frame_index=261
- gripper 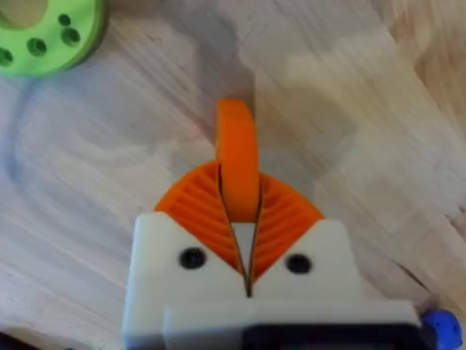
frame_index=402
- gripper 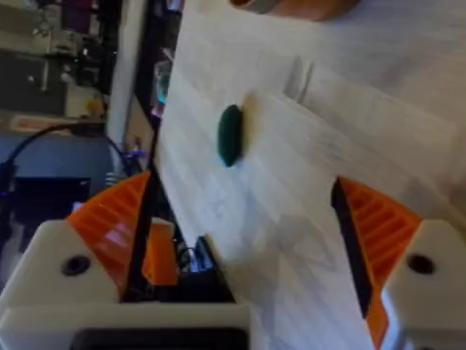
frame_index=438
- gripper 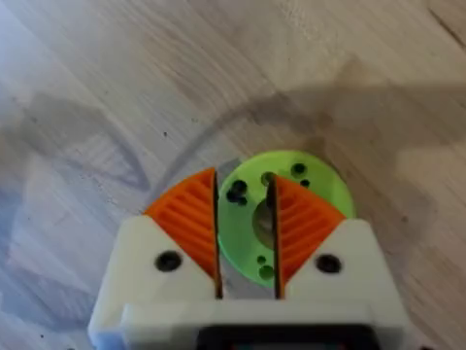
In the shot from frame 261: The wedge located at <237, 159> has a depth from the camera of 18.4 cm.
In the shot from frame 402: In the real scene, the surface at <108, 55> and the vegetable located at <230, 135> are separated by 299.2 cm, point to point.
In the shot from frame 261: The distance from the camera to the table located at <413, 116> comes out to 26.9 cm.
